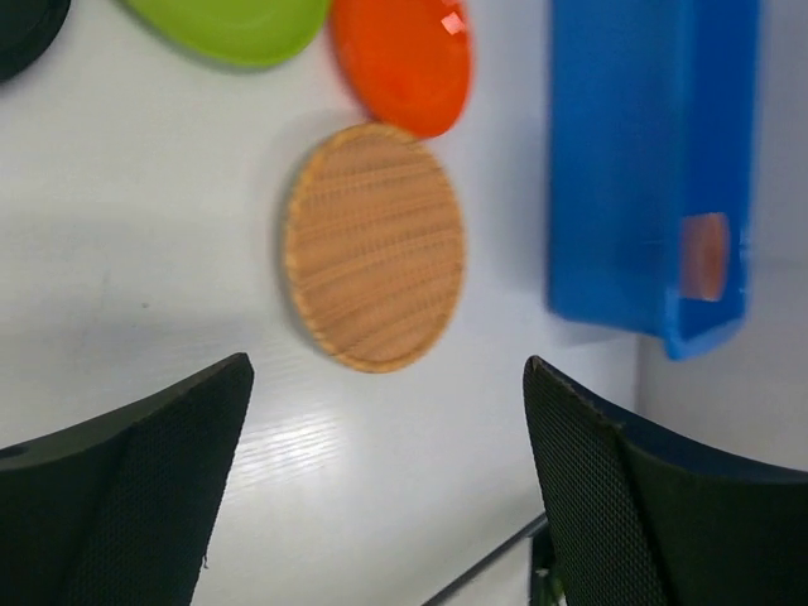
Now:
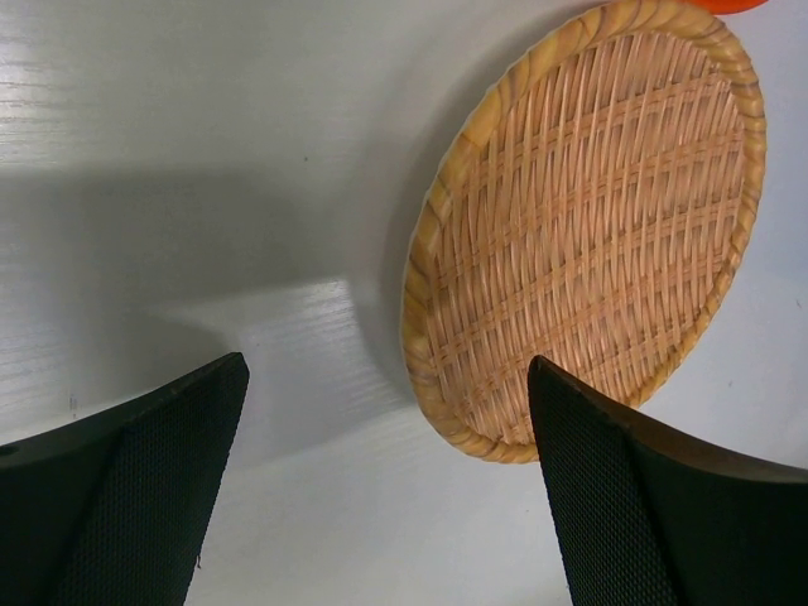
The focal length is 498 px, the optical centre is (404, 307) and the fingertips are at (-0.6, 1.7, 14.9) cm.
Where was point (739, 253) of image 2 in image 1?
[463, 258]
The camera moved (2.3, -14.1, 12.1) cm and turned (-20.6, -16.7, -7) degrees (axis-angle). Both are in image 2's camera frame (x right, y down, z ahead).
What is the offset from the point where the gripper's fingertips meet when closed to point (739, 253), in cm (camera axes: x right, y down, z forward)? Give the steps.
In image 1: (463, 258)
Lens distortion: small
With the camera's turn undone = (463, 258) rotated by (20.6, 16.7, 7) degrees = (657, 67)
Disparity in y = 67 − 253 = -186 px
Pixels from centre = 67 − 307 = -240 px
Depth = (focal length × move down − pixels from centre × move ahead) / disparity = (498 × (-14.1) − (-240) × 12.1) / (-186) = (-7021.8 − (-2904)) / (-186) = -4117.8 / (-186) = 22.1 cm
Right of the camera ≈ 15.1 cm
Down from the camera ≈ -2.5 cm
Offset = (right, down, depth) − fingertips = (15.1, -2.5, 22.1) − (-0.6, 1.7, 14.9) = (15.7, -4.2, 7.2) cm
Between the fingers? no
